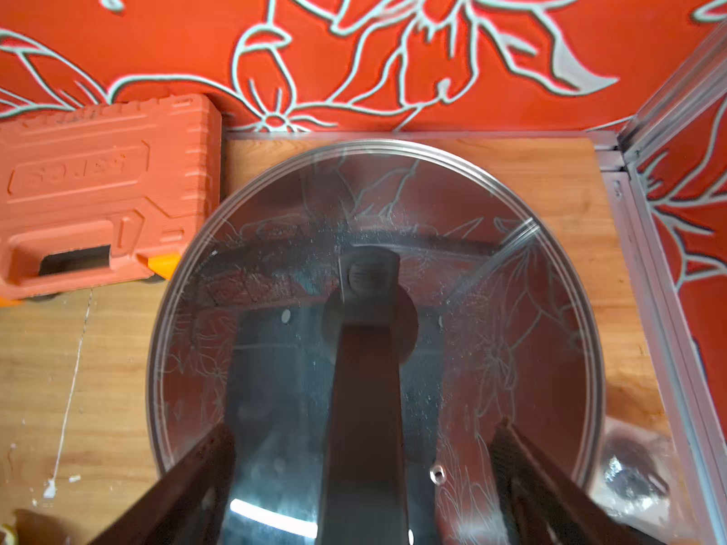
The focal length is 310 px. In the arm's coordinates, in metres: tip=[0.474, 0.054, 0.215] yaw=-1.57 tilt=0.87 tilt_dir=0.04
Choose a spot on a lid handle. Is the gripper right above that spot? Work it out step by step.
Lid handle: at (363, 377)
Spot straight below the gripper: (369, 431)
Offset right in the picture: about -0.003 m
Offset up in the picture: about 0.020 m
Picture right, in the arm's axes = (cos(yaw), sin(yaw)) = (cos(-1.57), sin(-1.57)) = (0.001, -1.000)
Picture up, in the arm's axes = (-sin(yaw), cos(yaw)) = (1.000, 0.001)
Move = offset right * picture right + offset up * picture up = -0.003 * (0.001, -1.000) + 0.020 * (1.000, 0.001) = (0.020, 0.003) m
Goal = tip + move = (0.474, 0.054) + (0.020, 0.003) = (0.494, 0.057) m
Distance to move = sqrt(0.020^2 + 0.003^2) = 0.02022 m
Lined up (within 0.02 m)? 0.02022 >= 0.02, so no
